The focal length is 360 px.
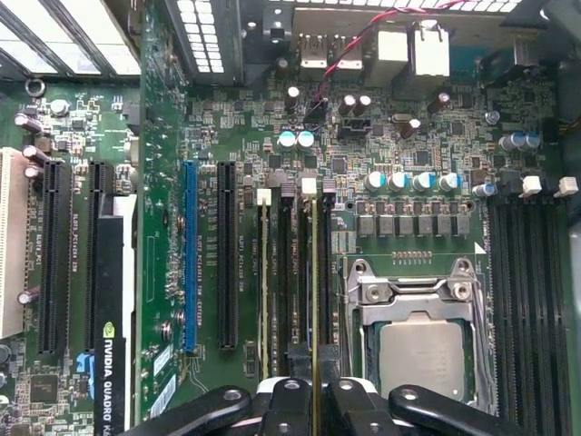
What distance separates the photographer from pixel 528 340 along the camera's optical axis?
0.621ft

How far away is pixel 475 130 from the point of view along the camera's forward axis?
19.8 centimetres

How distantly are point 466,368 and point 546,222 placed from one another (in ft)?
0.295

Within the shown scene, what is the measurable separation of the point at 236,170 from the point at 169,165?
4.9 centimetres

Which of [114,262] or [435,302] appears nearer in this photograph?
[114,262]

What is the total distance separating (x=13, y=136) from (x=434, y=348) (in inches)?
9.24

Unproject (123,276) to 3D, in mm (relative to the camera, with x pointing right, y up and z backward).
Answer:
(-51, -16, -109)

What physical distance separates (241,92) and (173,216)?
82mm

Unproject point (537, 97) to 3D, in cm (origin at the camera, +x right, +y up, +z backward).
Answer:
(14.2, 7.2, -20.3)

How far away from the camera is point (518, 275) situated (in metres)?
0.191

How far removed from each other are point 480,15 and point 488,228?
105 mm

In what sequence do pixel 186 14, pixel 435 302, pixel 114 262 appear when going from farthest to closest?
pixel 435 302
pixel 186 14
pixel 114 262

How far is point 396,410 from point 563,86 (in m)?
0.205

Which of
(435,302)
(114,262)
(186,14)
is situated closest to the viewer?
(114,262)

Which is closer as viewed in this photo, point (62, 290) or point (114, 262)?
point (114, 262)

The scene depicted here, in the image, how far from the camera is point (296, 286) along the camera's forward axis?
0.594 ft

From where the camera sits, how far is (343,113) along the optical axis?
0.189 m

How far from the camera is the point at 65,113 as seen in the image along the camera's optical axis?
18.0 cm

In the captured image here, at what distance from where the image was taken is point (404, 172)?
192 millimetres

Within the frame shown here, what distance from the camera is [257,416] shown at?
0.328ft

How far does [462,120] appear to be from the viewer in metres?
0.197

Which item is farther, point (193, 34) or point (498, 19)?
point (498, 19)

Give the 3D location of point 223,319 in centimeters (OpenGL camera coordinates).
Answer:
(-3.1, -4.6, -17.3)
